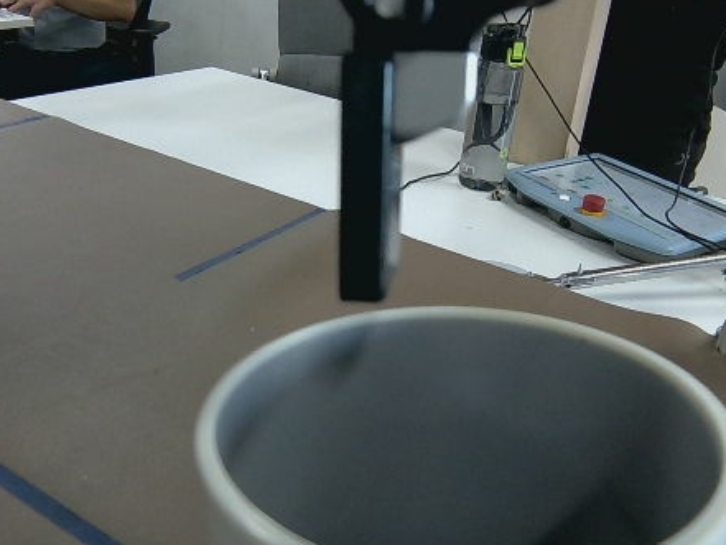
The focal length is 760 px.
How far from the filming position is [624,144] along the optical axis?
4.659 feet

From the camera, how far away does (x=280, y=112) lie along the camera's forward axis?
4.603 feet

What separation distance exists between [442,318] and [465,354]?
1.1 centimetres

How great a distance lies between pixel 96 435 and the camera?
1.380 ft

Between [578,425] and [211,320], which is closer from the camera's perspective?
[578,425]

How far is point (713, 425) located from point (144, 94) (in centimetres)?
141.3

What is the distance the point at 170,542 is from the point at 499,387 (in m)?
0.239

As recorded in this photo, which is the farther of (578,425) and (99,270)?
(99,270)

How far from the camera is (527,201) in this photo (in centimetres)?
107.7

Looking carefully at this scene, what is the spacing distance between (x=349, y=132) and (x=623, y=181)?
3.337ft

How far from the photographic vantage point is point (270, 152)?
1192 millimetres

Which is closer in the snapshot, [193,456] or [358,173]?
[358,173]

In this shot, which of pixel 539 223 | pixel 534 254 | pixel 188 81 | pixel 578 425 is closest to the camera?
pixel 578 425

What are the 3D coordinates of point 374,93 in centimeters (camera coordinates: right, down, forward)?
(0.3, -4.0, 16.9)

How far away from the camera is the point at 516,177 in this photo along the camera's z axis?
1.094 metres

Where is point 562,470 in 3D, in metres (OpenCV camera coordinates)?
(0.046, 0.045, 0.175)

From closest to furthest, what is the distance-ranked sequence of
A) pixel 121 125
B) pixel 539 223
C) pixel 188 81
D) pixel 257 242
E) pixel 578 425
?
1. pixel 578 425
2. pixel 257 242
3. pixel 539 223
4. pixel 121 125
5. pixel 188 81

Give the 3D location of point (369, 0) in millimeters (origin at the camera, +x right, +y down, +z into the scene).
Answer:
(2, -62, 172)

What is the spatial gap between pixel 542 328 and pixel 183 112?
125.6cm

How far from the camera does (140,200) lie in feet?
2.363

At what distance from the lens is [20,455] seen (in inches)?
15.79

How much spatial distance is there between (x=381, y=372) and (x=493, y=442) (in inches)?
1.29

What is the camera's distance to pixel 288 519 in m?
0.168
